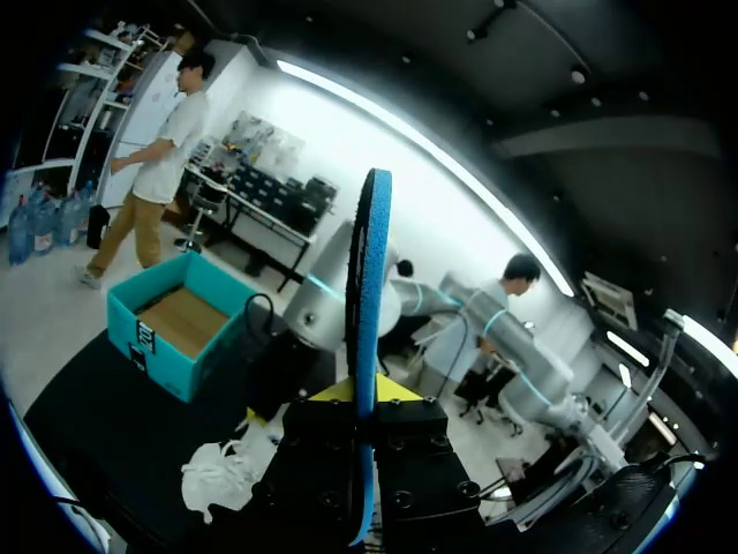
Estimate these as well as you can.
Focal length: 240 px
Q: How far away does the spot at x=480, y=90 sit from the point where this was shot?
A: About 73.7 in.
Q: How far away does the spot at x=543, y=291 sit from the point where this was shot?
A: About 147.7 in.
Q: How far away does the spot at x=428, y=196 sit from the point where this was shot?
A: About 122.3 in.
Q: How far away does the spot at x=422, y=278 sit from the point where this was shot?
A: About 135.1 in.
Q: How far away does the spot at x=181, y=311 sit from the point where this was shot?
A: About 23.8 in.
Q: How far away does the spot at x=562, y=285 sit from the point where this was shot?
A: About 133.7 in.
